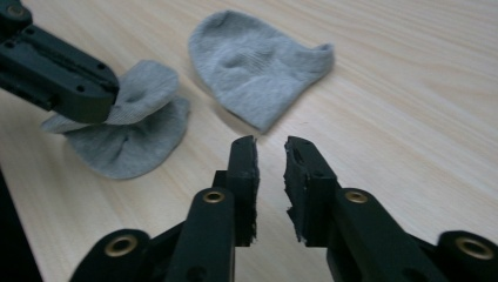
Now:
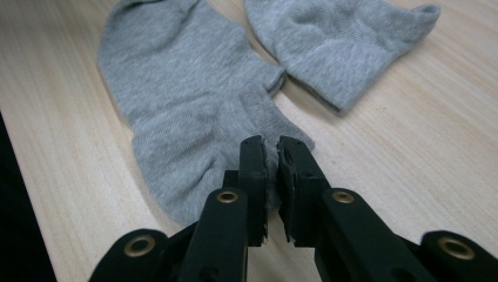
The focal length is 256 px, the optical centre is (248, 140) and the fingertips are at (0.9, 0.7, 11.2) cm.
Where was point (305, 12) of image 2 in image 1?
[231, 59]
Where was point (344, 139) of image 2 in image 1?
[275, 150]
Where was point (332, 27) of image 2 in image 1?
[256, 67]
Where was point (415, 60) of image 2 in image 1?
[328, 82]
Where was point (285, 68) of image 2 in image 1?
[218, 102]
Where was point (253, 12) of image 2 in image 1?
[197, 61]
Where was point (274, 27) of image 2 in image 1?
[213, 71]
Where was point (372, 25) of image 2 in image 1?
[286, 62]
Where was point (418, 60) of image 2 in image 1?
[331, 82]
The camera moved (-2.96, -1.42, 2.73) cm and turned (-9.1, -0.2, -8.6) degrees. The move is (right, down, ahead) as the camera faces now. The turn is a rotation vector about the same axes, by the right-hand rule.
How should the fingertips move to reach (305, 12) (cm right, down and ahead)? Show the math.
Match in image 1: (231, 59)
Lens distortion: small
Without the rotation = (231, 59) rotated by (9.1, 0.2, 8.6) degrees = (247, 10)
Shift in x = 247 - 305 = -58 px
Pixels from centre = 247 - 248 = -1 px
Depth = (focal length * move right - pixels from centre * move ahead) / shift = (256 * (-2.96) - (-1) * 2.73) / (-58) = (-757.76 - (-2.73)) / (-58) = -755.03 / (-58) = 13.0 cm
Right of the camera = (x - centre x) * depth / focal length = (305 - 248) * 13.0 / 256 = 2.9 cm
Down from the camera = (y - centre y) * depth / focal length = (12 - 140) * 13.0 / 256 = -6.5 cm
From the fingertips = (right, down, depth) - fingertips = (2.9, -6.5, 13.0) - (0.9, 0.7, 11.2) = (2.0, -7.2, 1.8) cm
Between the fingers? no
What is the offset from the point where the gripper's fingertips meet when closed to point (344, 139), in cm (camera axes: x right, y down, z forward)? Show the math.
Match in image 1: (275, 150)
Lens distortion: small
Without the rotation = (275, 150) rotated by (9.1, 0.2, 8.6) degrees = (277, 113)
Shift in x = 277 - 344 = -67 px
Pixels from centre = 277 - 248 = 29 px
Depth = (focal length * move right - pixels from centre * move ahead) / shift = (256 * (-2.96) - 29 * 2.73) / (-67) = (-757.76 - 79.17) / (-67) = -836.93 / (-67) = 12.5 cm
Right of the camera = (x - centre x) * depth / focal length = (344 - 248) * 12.5 / 256 = 4.7 cm
Down from the camera = (y - centre y) * depth / focal length = (139 - 140) * 12.5 / 256 = 0.0 cm
From the fingertips = (right, down, depth) - fingertips = (4.7, 0.0, 12.5) - (0.9, 0.7, 11.2) = (3.8, -0.7, 1.3) cm
Between the fingers? maybe
